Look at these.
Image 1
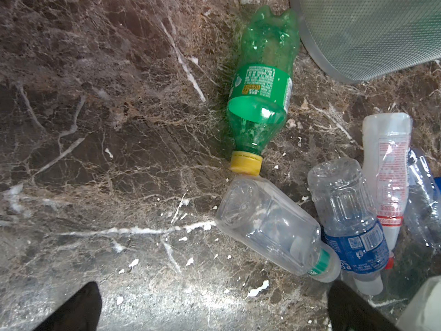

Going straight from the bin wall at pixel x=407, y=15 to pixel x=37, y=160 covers 35.4 cm.
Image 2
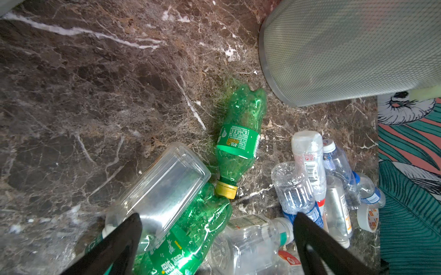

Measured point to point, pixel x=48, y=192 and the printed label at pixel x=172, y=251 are 14.2 cm apart.
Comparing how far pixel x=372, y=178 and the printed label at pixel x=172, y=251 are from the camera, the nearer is the printed label at pixel x=172, y=251.
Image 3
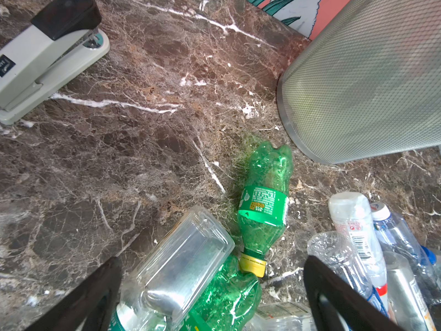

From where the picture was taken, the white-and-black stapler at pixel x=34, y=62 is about 16.8 cm away.
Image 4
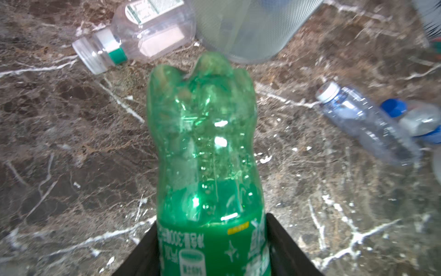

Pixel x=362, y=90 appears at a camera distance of 32.8 cm.
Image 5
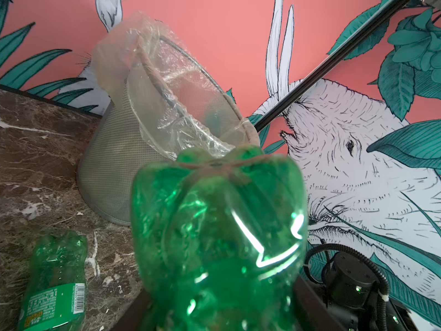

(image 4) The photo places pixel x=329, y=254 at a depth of 23.7 cm.
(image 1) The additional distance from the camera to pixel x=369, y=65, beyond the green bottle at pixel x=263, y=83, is 8.4 cm.
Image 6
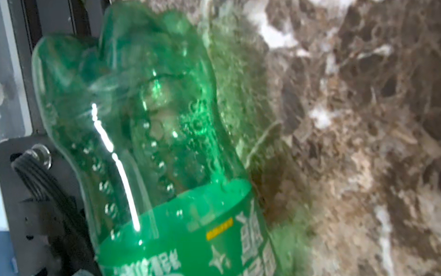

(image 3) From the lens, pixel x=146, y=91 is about 25.3 cm away.
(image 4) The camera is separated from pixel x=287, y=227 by 23.4 cm.
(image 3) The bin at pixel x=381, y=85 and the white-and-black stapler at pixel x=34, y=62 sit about 36.8 cm from each other.
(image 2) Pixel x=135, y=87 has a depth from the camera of 20.6 cm.
